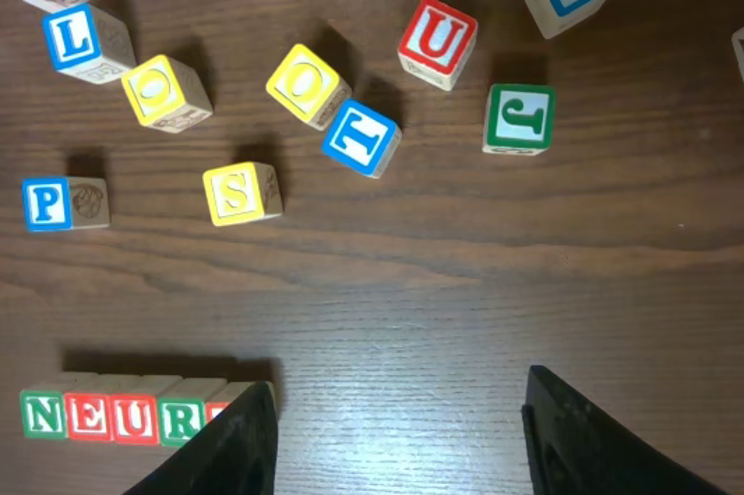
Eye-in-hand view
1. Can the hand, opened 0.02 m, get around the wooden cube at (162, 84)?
No
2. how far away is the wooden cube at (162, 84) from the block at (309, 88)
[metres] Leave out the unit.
0.081
